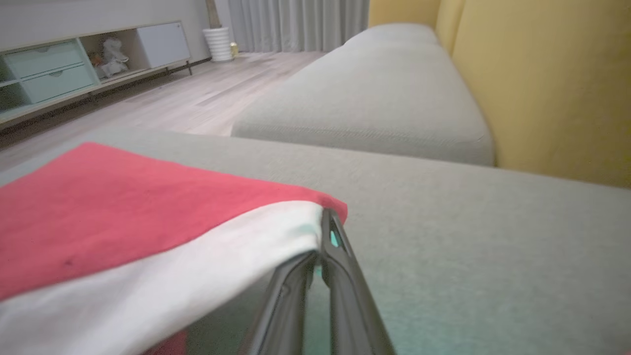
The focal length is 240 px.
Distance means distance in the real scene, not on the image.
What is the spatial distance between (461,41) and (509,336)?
1.24 m

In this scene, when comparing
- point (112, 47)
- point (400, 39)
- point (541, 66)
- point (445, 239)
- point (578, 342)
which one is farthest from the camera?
point (112, 47)

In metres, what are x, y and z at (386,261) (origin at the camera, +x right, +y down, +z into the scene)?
(0.049, 0.045, 0.171)

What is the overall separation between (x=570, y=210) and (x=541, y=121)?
223 millimetres

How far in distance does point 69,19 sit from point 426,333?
2893mm

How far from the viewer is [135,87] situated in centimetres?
229.2

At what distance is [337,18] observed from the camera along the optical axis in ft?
10.09

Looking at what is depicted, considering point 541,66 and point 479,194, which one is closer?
point 479,194

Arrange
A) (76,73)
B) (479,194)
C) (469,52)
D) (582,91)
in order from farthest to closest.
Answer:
1. (76,73)
2. (469,52)
3. (582,91)
4. (479,194)

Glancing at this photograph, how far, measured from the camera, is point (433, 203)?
0.724ft

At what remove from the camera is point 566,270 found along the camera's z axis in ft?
0.52

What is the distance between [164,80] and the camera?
2.44m

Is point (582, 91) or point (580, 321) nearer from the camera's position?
point (580, 321)

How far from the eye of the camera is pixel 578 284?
0.15 metres

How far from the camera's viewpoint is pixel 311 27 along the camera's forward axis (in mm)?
3226

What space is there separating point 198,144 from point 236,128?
203 millimetres

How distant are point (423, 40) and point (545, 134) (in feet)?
4.04

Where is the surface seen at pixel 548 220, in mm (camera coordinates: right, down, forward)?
(197, 20, 199)

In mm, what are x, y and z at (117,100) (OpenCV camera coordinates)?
(-1657, -810, 1971)

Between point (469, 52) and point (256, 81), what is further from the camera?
point (256, 81)

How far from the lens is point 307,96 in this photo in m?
0.56

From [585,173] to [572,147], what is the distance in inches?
1.75

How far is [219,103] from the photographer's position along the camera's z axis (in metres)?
1.73
